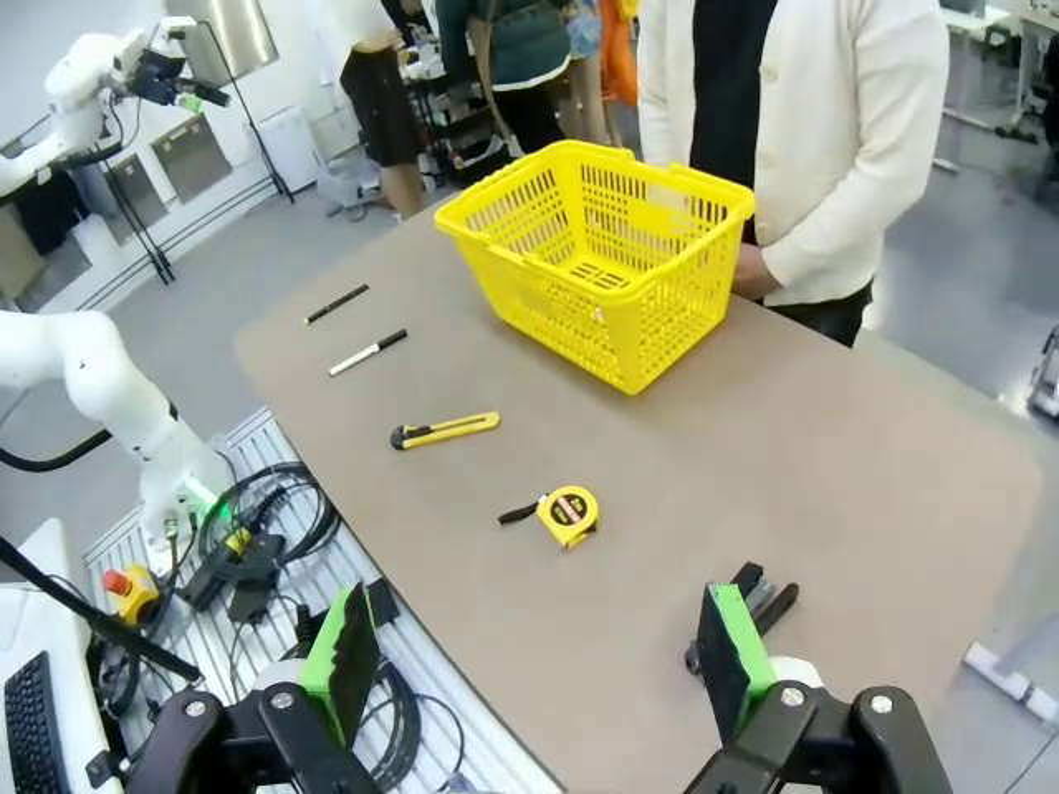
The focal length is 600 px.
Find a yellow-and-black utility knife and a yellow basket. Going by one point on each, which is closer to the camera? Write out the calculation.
Yellow-and-black utility knife: at (409, 437), depth: about 74.9 cm
Yellow basket: at (601, 252), depth: about 91.1 cm
Compare the depths: 74.9 < 91.1
Closer: yellow-and-black utility knife
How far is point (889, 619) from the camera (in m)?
0.466
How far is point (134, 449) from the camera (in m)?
0.815
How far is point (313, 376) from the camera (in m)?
0.904
